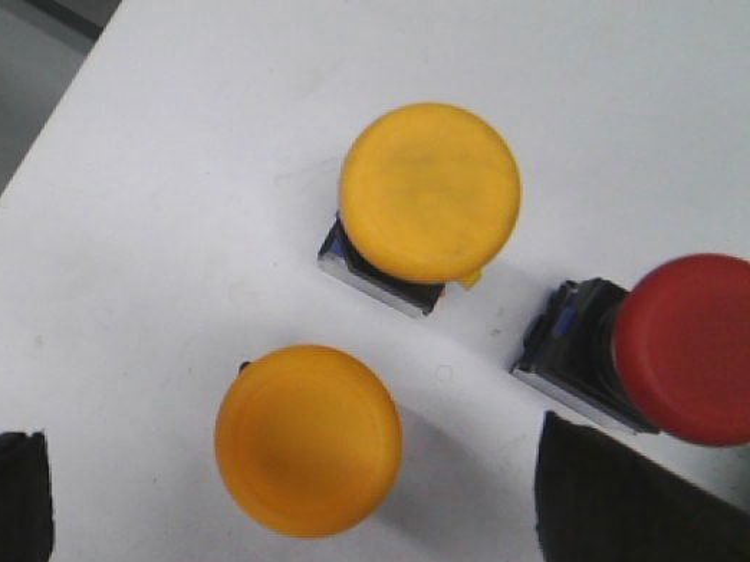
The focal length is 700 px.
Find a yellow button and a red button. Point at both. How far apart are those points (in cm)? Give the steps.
Yellow button: at (308, 423), depth ~ 14.2 cm
Red button: at (681, 338), depth ~ 14.2 cm
Gap across the image ~ 7.7 cm
Depth gap = 14.2 - 14.2 = 0.0 cm
Total distance = sqrt(gap across the image**2 + depth gap**2) = sqrt(7.7**2 + 0.0**2) = 7.7 cm
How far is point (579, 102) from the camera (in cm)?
22.6
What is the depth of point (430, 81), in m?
0.228
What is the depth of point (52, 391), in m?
0.219
